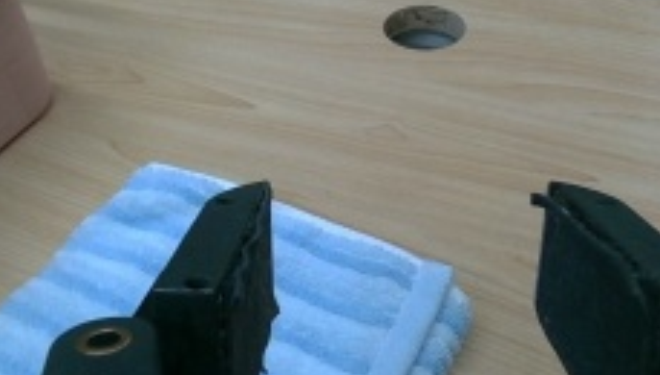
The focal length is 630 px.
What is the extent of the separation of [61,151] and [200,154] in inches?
2.82

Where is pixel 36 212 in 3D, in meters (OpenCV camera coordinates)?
(-0.135, 0.011, 0.292)

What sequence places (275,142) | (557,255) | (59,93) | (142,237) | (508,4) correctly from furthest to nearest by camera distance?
(508,4) > (59,93) > (275,142) > (142,237) > (557,255)

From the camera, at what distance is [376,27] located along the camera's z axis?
1.244ft

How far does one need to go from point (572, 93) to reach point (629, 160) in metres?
0.053

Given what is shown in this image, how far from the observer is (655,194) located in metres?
0.272

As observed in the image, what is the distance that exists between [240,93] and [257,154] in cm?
5.0

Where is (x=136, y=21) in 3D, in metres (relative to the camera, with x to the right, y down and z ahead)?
(-0.122, -0.105, 0.402)

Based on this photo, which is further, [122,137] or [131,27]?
[131,27]

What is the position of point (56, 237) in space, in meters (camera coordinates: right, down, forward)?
(-0.120, 0.022, 0.280)

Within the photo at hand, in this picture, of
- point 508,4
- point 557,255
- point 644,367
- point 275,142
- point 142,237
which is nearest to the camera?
point 644,367

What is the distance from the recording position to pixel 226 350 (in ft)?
0.238

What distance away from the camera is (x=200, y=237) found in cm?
8.3

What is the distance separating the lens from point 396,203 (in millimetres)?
279

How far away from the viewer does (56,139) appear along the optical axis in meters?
0.326

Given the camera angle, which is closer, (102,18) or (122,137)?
(122,137)

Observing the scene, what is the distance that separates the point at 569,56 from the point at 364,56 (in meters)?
0.115

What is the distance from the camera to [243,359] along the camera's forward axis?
7.7cm

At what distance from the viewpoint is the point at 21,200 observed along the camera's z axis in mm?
298

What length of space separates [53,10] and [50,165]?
0.158 meters

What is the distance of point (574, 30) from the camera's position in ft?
1.195

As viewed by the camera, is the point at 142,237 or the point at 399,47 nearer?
the point at 142,237

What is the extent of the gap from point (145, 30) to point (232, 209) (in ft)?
1.096
